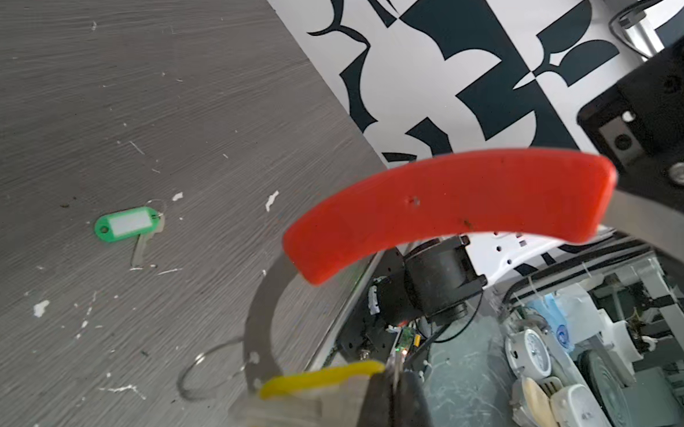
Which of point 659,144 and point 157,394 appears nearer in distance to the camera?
point 659,144

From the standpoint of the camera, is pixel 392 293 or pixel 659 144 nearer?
pixel 659 144

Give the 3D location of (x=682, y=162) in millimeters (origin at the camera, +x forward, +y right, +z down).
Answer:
(107, 106, -15)

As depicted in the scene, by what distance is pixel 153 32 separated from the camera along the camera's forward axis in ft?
1.56

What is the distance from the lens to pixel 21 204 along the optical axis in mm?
320

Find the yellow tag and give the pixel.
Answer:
[295, 420]

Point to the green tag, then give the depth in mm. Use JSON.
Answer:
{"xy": [128, 229], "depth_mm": 359}

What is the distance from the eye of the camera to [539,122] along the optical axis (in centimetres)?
63.2

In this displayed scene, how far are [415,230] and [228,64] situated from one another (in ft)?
1.74

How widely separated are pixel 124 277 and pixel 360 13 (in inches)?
22.00

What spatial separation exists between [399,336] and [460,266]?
151 mm

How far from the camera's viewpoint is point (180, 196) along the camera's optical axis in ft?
1.34

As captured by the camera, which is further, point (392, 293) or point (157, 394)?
point (392, 293)

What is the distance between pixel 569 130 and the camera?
0.62 m

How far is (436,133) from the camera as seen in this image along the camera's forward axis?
72.3 cm

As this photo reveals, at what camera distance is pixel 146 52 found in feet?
1.49

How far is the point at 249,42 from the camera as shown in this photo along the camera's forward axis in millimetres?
594

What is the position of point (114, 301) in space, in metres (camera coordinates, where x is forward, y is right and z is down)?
(0.335, -0.174, 0.061)
